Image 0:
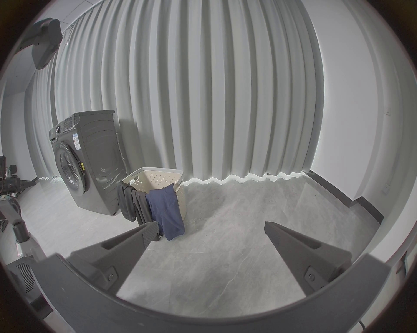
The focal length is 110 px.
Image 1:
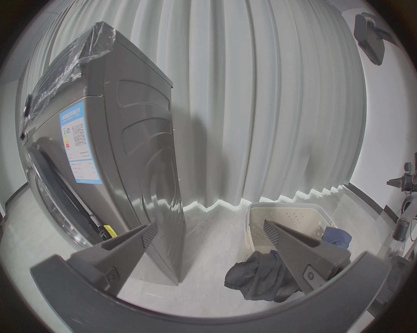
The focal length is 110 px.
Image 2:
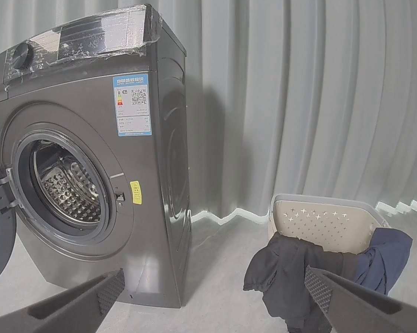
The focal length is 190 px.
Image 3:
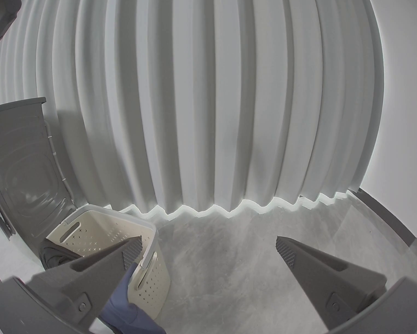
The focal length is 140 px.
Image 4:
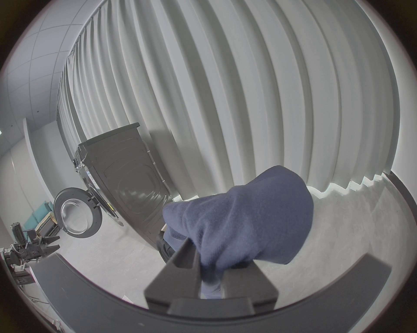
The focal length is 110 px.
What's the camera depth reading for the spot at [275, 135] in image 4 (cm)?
60.8
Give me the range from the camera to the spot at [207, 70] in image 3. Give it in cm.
60.1
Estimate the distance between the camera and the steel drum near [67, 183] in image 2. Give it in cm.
70.3
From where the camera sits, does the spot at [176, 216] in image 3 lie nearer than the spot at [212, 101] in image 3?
nope
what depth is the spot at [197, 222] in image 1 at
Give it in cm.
76.2
